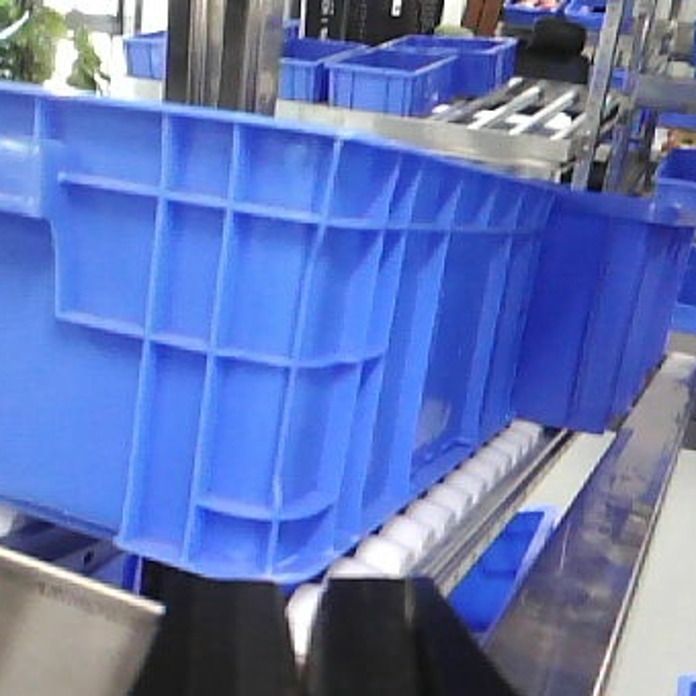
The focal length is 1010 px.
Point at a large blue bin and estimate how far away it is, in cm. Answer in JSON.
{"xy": [189, 332], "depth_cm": 37.5}
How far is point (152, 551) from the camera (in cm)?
38.5
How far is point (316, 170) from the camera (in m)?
0.348
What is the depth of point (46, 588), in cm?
33.2
